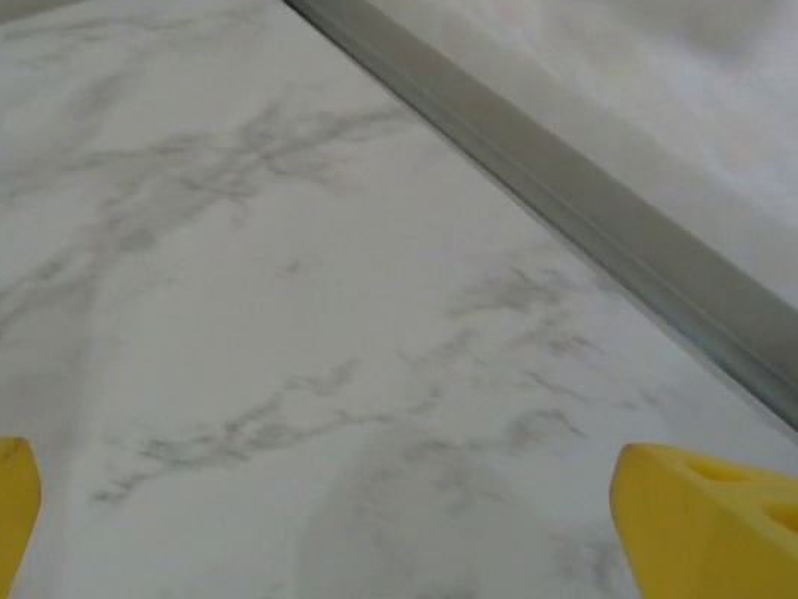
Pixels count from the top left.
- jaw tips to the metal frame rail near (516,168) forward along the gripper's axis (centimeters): 21.5
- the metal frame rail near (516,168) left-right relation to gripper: right
